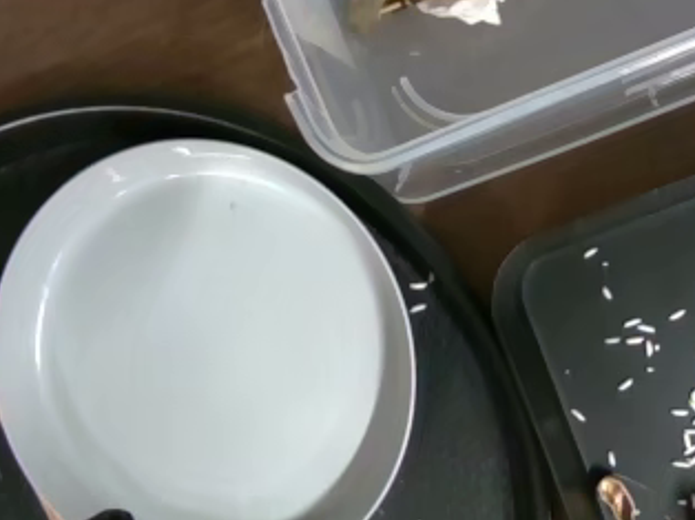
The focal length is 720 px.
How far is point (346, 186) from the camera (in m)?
0.29
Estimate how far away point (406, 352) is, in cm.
29.2
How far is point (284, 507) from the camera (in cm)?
31.3
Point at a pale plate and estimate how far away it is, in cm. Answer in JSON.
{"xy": [206, 352], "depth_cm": 31.2}
